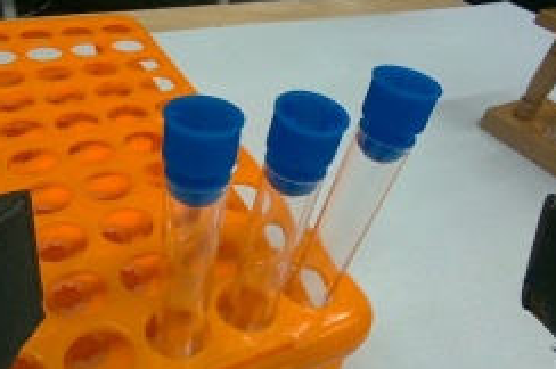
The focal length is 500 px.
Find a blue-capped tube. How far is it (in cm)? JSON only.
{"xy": [311, 119], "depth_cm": 10.7}
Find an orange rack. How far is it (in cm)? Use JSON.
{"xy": [37, 94], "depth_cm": 22.5}
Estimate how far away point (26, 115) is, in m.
0.211
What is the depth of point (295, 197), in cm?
11.4
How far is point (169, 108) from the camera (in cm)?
9.8
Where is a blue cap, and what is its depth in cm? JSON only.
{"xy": [203, 117], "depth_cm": 10.0}
